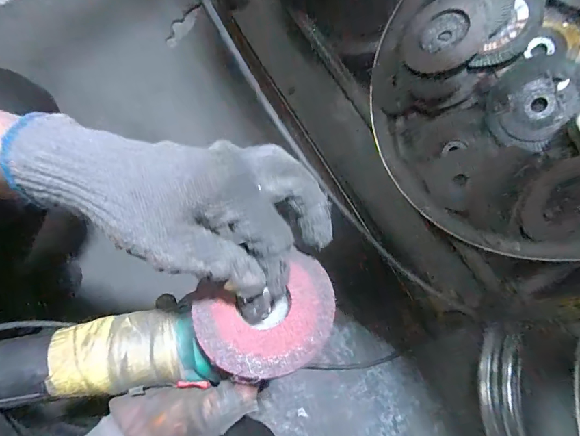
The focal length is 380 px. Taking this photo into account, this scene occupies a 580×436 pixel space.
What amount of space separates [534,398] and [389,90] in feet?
1.66

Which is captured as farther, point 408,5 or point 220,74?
point 220,74

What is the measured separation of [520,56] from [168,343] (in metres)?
0.44

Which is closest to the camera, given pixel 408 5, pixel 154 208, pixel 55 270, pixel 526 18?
pixel 154 208

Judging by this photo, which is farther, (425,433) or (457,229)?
(425,433)

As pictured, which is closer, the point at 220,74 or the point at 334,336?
the point at 334,336

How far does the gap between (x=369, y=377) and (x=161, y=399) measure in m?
0.42

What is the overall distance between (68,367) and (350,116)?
0.62m

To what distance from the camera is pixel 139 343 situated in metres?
0.28

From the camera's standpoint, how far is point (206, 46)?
769mm

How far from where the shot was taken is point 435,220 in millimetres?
444

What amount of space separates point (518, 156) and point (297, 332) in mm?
329

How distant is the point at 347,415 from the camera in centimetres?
60.0

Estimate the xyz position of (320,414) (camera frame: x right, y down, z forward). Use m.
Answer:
(0.049, 0.315, 0.599)

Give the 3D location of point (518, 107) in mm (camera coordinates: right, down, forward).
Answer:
(239, -116, 406)

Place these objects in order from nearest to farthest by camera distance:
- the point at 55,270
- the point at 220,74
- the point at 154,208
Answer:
the point at 154,208
the point at 55,270
the point at 220,74

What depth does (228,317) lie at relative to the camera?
0.825 feet

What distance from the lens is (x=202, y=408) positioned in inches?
10.43

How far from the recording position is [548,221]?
0.40 meters

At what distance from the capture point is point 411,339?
0.62m

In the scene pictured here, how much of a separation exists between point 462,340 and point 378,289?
0.495 feet

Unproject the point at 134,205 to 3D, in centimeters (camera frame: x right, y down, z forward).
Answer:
(-8.0, -0.6, 19.5)

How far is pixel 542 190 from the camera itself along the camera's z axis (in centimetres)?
39.9
